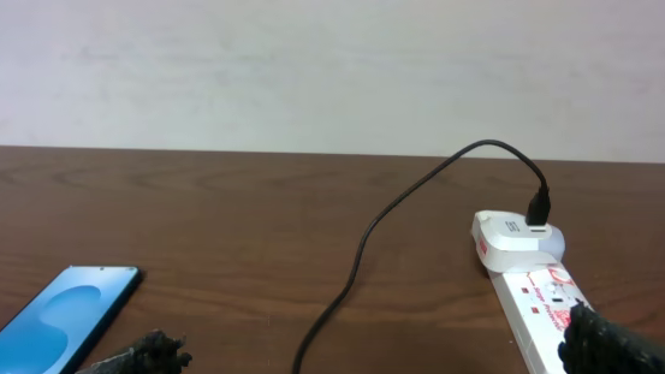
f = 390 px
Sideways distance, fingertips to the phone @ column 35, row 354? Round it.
left by 23 centimeters
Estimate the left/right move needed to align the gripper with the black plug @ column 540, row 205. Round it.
right by 16 centimeters
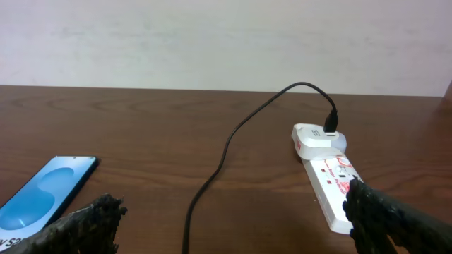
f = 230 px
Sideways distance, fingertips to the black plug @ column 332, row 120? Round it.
right by 16 centimeters
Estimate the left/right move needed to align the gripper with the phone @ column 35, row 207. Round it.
left by 23 centimeters
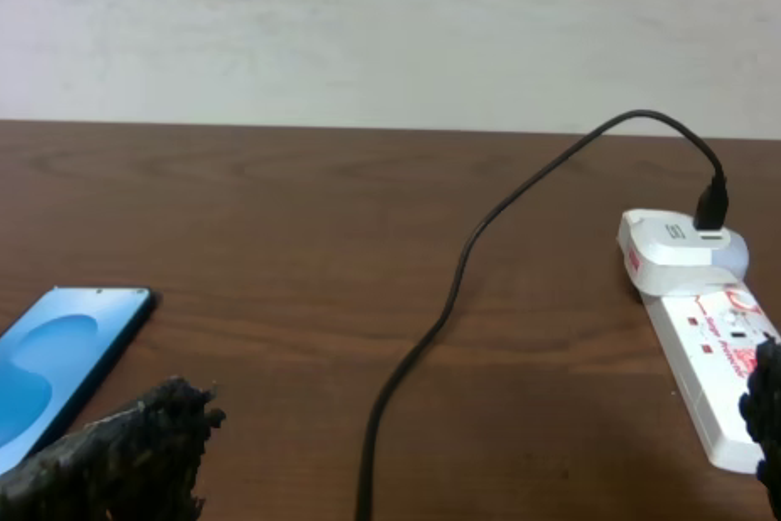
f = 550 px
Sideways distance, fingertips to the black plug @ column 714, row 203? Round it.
right by 16 centimeters
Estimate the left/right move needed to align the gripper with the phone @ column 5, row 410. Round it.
left by 23 centimeters
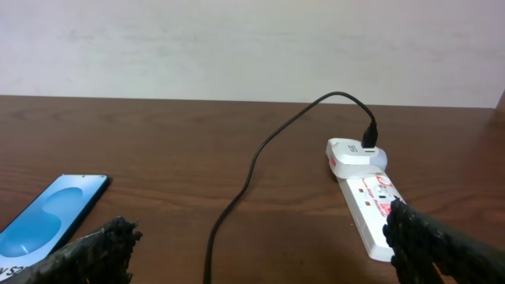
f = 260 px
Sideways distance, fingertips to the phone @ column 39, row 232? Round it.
left by 23 centimeters
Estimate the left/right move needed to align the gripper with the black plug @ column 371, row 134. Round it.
right by 16 centimeters
